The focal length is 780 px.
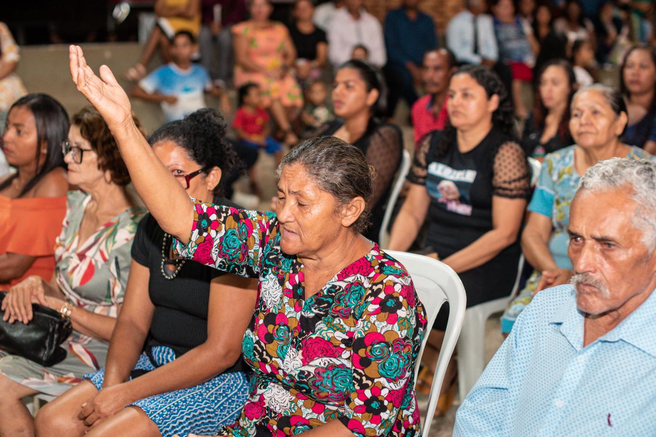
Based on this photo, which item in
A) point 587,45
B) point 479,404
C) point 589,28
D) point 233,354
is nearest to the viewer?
point 479,404

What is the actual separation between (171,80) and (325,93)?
5.20 ft

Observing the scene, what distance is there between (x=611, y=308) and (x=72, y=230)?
1989 millimetres

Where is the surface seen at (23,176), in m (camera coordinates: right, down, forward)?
(-1.25, -0.17, 3.23)

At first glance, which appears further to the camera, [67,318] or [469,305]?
[469,305]

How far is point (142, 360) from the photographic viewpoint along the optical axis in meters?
2.49

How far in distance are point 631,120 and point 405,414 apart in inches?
113

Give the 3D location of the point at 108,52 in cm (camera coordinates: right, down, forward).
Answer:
(-202, -153, 722)

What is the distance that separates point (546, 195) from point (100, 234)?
5.64 ft

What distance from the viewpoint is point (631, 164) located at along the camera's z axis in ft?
5.21

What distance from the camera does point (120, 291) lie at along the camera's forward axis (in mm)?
2683

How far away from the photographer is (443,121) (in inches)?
186

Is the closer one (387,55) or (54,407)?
(54,407)

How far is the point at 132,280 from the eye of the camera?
7.99 ft

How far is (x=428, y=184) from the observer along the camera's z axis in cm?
338

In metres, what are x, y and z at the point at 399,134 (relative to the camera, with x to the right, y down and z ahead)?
(0.33, -0.39, 3.66)

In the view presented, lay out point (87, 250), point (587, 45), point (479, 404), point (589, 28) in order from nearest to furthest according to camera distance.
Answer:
1. point (479, 404)
2. point (87, 250)
3. point (587, 45)
4. point (589, 28)

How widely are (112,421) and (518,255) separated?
1.86m

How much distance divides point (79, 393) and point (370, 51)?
6.12 metres

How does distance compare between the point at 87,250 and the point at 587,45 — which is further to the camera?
the point at 587,45

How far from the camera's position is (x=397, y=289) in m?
1.81

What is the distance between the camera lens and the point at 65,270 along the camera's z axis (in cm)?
276

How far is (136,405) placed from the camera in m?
2.11
